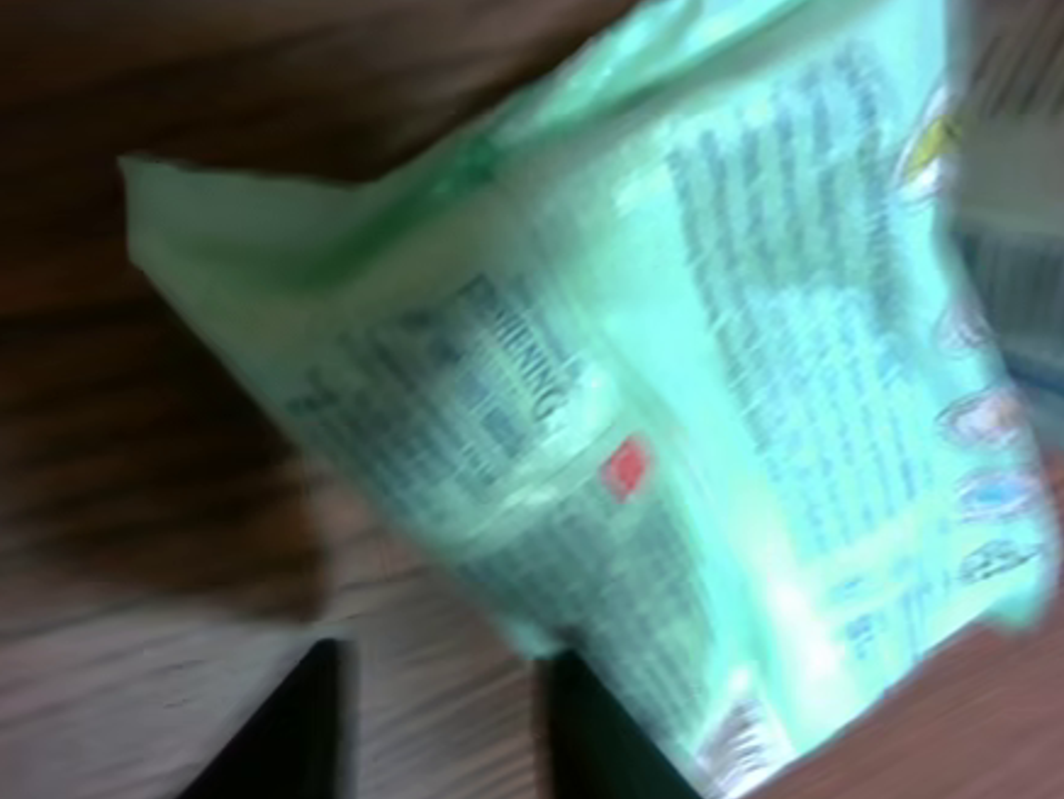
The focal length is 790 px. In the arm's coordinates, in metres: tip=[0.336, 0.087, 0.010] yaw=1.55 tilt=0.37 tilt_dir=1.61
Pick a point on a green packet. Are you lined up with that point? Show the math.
Green packet: at (614, 334)
Where the gripper would land: (407, 608)
Offset right in the picture ≈ 0.019 m
Offset up in the picture ≈ 0.042 m
Picture right, in the arm's axes = (cos(yaw), sin(yaw)) = (cos(1.55), sin(1.55)) = (0.021, 1.000)
Picture up, in the arm's axes = (-sin(yaw), cos(yaw)) = (-1.000, 0.021)
Move = offset right * picture right + offset up * picture up = 0.019 * (0.021, 1.000) + 0.042 * (-1.000, 0.021) = (-0.042, 0.020) m
Target = tip + move = (0.336, 0.087) + (-0.042, 0.020) = (0.294, 0.107) m
Length of the move = sqrt((-0.042)^2 + 0.020^2) = 0.047 m
Lined up (within 0.02 m)? 0.047 >= 0.02, so no
